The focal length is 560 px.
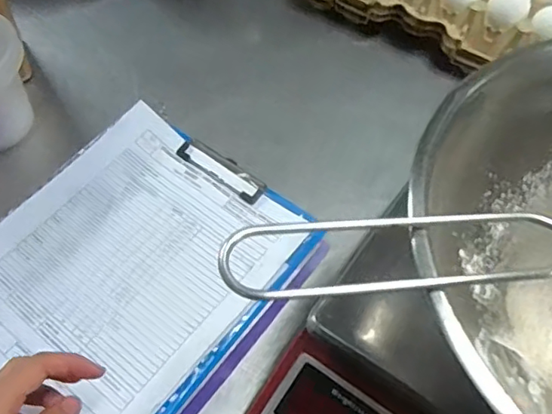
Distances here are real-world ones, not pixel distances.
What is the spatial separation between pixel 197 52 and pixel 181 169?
0.19 m

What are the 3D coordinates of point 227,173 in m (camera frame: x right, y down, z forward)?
(-0.049, -0.031, 0.539)

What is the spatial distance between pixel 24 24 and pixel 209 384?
480mm

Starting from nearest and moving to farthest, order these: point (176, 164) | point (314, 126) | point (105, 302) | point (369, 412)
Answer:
point (369, 412)
point (105, 302)
point (176, 164)
point (314, 126)

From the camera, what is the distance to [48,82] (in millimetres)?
604

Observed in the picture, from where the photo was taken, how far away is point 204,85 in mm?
633

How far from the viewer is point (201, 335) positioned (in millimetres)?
442

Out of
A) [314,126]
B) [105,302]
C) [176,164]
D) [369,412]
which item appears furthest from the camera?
[314,126]

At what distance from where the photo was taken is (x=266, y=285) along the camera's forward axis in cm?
47.5

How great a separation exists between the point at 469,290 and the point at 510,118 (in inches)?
4.19

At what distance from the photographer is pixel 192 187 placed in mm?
524

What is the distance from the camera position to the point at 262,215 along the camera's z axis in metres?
0.52

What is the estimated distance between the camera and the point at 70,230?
482 mm

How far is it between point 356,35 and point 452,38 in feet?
0.37

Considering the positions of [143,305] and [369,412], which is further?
[143,305]

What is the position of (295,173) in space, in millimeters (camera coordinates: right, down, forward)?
(17, -33, 563)

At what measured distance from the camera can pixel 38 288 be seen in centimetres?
45.2

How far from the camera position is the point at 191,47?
2.169 ft

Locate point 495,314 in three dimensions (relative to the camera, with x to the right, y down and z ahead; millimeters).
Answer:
(134, 68, 366)

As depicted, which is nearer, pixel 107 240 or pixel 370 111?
pixel 107 240

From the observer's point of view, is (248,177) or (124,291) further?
(248,177)

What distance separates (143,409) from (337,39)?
1.572ft

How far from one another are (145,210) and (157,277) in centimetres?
7.0
